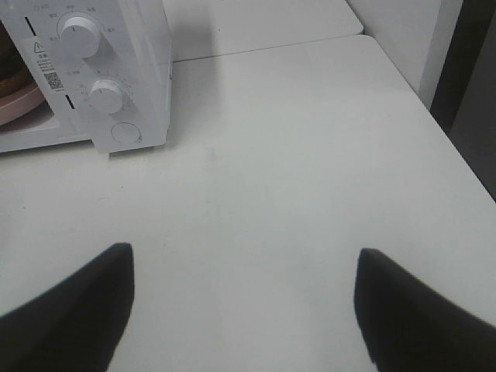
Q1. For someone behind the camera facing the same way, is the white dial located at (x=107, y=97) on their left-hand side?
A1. Yes.

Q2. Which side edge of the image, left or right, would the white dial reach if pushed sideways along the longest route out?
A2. Right.

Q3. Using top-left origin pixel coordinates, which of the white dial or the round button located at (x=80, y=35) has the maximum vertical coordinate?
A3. The white dial.

